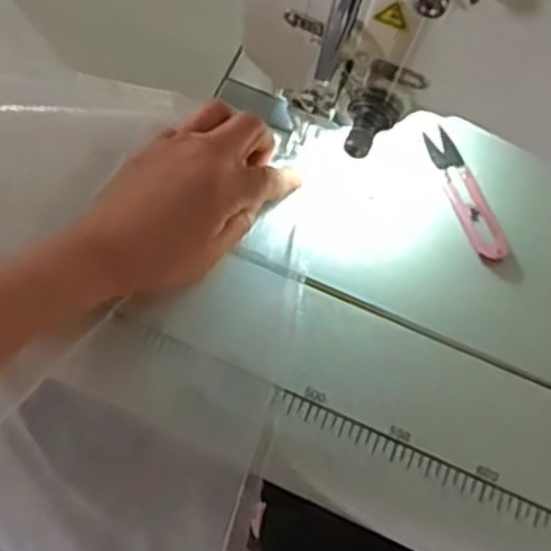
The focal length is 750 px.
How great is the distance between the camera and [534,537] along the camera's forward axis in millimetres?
427

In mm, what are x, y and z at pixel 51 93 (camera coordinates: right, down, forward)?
(-143, -116, 463)

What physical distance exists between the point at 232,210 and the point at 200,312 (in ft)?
0.207

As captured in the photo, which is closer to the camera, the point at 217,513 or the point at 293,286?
the point at 217,513

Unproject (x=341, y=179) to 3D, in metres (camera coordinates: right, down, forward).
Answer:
(0.042, -0.063, 0.491)

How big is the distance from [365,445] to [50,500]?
0.577ft

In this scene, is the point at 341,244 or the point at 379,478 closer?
the point at 379,478

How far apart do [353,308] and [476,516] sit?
0.425ft

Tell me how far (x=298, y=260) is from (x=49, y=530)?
0.210 metres

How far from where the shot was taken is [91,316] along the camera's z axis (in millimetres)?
413

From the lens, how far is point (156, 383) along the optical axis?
42.7 centimetres

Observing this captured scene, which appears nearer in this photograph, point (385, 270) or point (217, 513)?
point (217, 513)

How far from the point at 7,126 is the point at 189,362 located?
0.183 meters

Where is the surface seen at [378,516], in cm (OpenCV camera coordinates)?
(5.5, 13.0, 42.2)

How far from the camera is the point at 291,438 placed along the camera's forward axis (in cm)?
42.7

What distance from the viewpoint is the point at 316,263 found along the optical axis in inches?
18.35

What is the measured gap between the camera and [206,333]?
43.7 centimetres

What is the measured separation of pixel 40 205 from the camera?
0.454 meters

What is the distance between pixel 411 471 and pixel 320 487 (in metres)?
0.050

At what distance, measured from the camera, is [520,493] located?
0.430 meters

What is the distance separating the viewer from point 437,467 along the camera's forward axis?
430 mm
